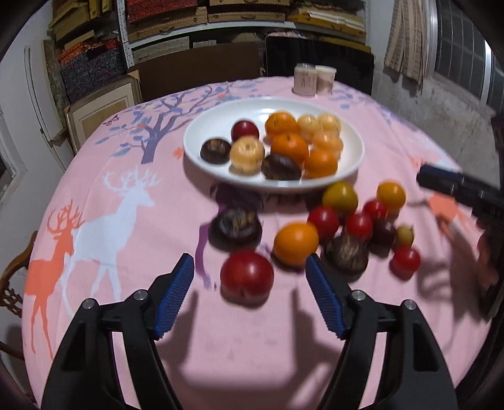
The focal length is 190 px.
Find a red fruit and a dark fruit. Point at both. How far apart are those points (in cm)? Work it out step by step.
Red fruit: at (247, 272), depth ~ 12.4 cm
Dark fruit: at (277, 167), depth ~ 19.1 cm
Gap in the image plane ~ 8.9 cm
Depth gap = 19.1 - 12.4 = 6.7 cm
Straight-line distance = sqrt(gap in the image plane**2 + depth gap**2) = sqrt(8.9**2 + 6.7**2) = 11.1 cm
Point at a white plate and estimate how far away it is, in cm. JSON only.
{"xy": [216, 123], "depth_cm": 30.1}
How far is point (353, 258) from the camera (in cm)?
13.8
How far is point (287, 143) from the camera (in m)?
0.206
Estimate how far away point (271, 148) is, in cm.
21.6
